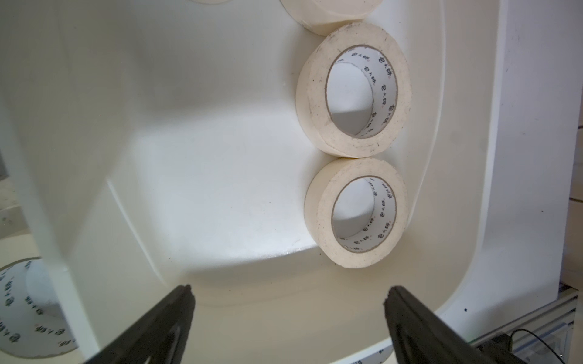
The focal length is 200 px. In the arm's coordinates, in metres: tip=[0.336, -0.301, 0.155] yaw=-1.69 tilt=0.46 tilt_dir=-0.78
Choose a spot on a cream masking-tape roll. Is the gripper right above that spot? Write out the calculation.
Cream masking-tape roll: pixel (359, 44)
Spot straight below the gripper: (254, 217)
Error right in the image ~ 0.095 m
Error up in the image ~ 0.159 m
Image right, in the arm's axes = (cos(yaw), sin(yaw)) = (cos(-1.69), sin(-1.69)) = (-0.119, -0.993)
Image up, in the arm's axes = (-sin(yaw), cos(yaw)) = (0.993, -0.119)
Move = error right * image right + error up * image up = 0.095 * (-0.119, -0.993) + 0.159 * (0.993, -0.119) = (0.147, -0.113) m
Target = tip + move = (0.336, -0.301) + (0.147, -0.113) = (0.483, -0.414) m
Distance to move = sqrt(0.147**2 + (-0.113)**2) = 0.185 m
Lined up (within 0.02 m)? 0.185 >= 0.02, so no
